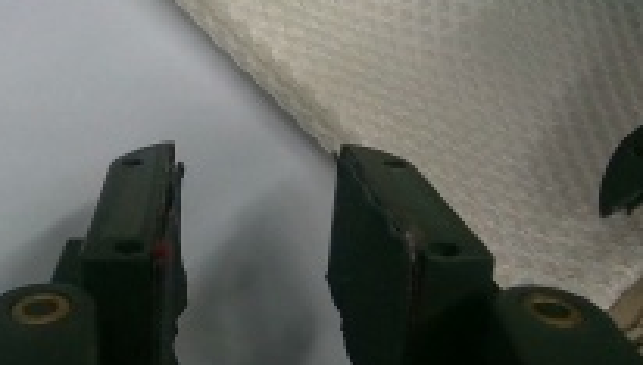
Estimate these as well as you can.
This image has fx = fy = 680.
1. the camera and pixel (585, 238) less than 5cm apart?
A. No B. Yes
A
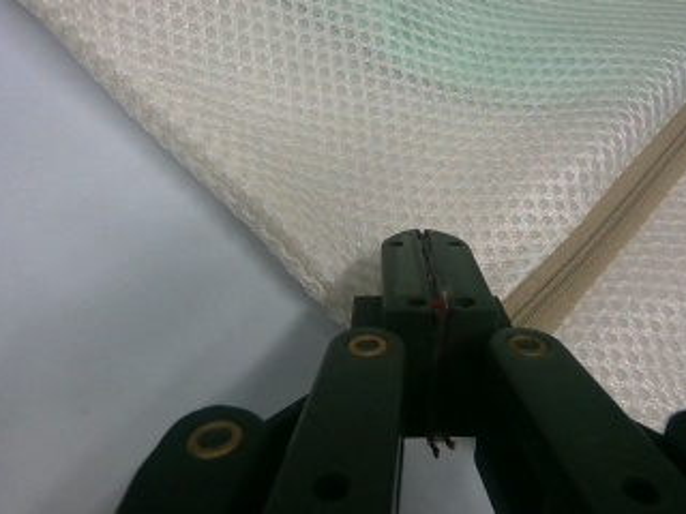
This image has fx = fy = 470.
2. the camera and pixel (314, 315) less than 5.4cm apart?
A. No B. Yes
A
